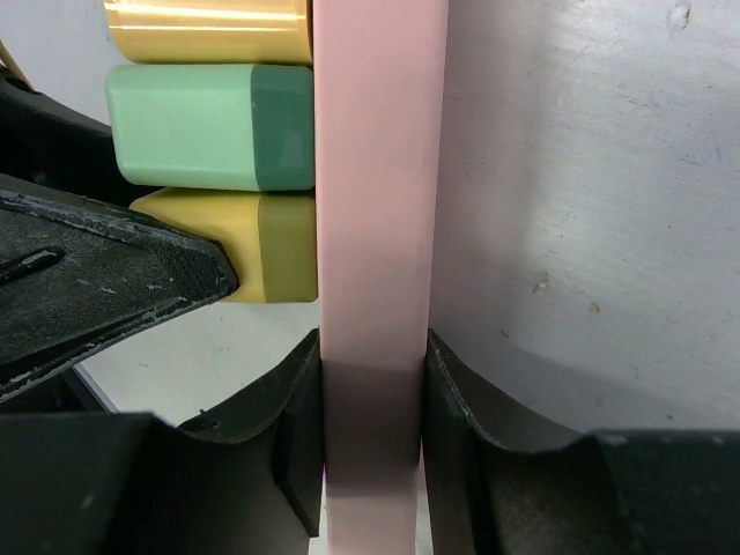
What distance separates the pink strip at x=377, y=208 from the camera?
about 4.1 inches
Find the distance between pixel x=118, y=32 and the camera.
about 3.9 inches
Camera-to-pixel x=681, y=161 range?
about 3.8 inches
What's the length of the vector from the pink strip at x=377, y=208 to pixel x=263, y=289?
about 1.4 inches
